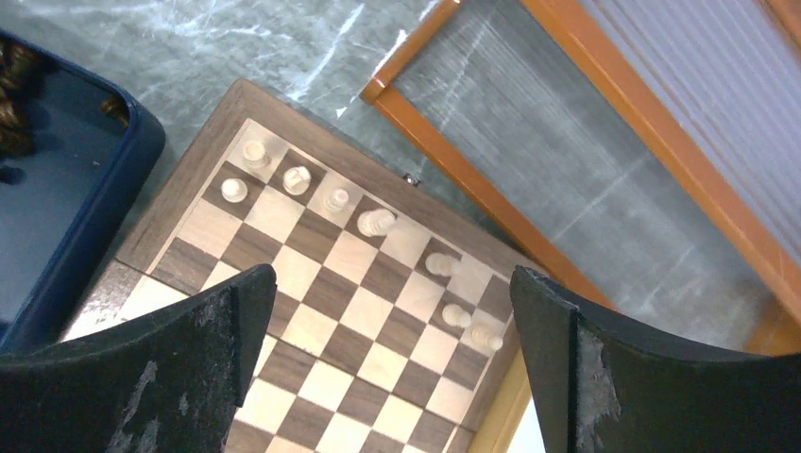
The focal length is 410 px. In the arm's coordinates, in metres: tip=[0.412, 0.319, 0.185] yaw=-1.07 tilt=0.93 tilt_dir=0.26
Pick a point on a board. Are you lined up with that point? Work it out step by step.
Board: at (376, 379)
Spot straight below the gripper: (336, 255)
Gap right in the picture ≈ 0.031 m
Gap up in the picture ≈ -0.092 m
Picture right, in the arm's axes = (cos(yaw), sin(yaw)) = (cos(-1.07), sin(-1.07)) = (0.480, -0.877)
Picture up, in the arm's axes = (-sin(yaw), cos(yaw)) = (0.877, 0.480)
Move = gap right × picture right + gap up × picture up = 0.031 × (0.480, -0.877) + (-0.092) × (0.877, 0.480) = (-0.066, -0.071) m
Target = tip + move = (0.412, 0.319) + (-0.066, -0.071) = (0.346, 0.248) m
Length of the move = √((-0.066)² + (-0.071)²) = 0.097 m
Lined up (within 0.02 m)? 0.097 ≥ 0.02, so no
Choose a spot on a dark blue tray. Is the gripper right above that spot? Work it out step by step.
Dark blue tray: at (65, 207)
Spot straight below the gripper: (336, 255)
Gap right in the picture ≈ -0.174 m
Gap up in the picture ≈ 0.034 m
Picture right, in the arm's axes = (cos(yaw), sin(yaw)) = (cos(-1.07), sin(-1.07)) = (0.480, -0.877)
Picture up, in the arm's axes = (-sin(yaw), cos(yaw)) = (0.877, 0.480)
Move = gap right × picture right + gap up × picture up = -0.174 × (0.480, -0.877) + 0.034 × (0.877, 0.480) = (-0.054, 0.169) m
Target = tip + move = (0.412, 0.319) + (-0.054, 0.169) = (0.358, 0.488) m
Length of the move = √((-0.054)² + 0.169²) = 0.177 m
Lined up (within 0.02 m)? 0.177 ≥ 0.02, so no
